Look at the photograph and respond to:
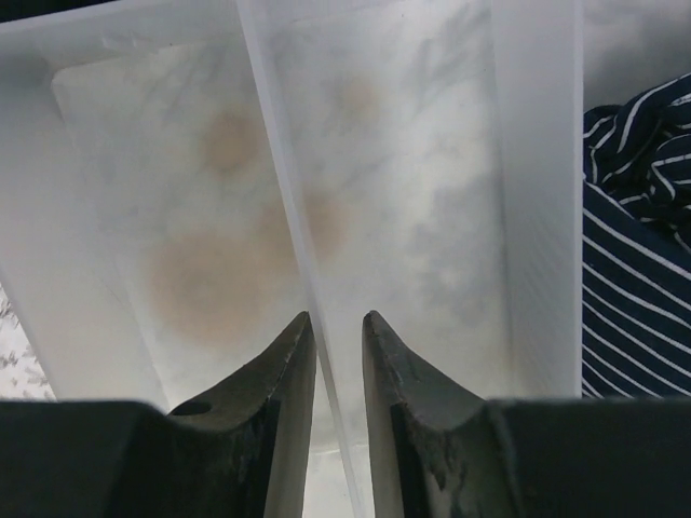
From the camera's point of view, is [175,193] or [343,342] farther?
[343,342]

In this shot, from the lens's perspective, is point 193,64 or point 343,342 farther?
point 343,342

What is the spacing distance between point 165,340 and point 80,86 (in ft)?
0.309

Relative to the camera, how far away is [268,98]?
15.4 cm

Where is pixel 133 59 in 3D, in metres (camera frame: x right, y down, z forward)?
(-0.068, -0.064, 0.148)

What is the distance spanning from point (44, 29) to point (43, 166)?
41 millimetres

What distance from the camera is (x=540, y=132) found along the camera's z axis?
15.8cm

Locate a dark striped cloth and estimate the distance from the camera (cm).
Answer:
[678, 215], 16.4 cm

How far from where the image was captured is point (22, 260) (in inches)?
5.86

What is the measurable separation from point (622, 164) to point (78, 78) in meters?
0.188

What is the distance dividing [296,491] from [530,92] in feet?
0.456

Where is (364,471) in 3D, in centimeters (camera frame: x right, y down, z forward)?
(0.8, 9.5, 20.6)

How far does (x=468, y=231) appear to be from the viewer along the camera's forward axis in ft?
0.572

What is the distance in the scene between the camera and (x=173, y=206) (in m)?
0.164

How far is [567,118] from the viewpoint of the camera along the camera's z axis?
155 millimetres

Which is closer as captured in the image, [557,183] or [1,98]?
[1,98]

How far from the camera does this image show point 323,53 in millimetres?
151

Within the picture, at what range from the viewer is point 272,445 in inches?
2.67
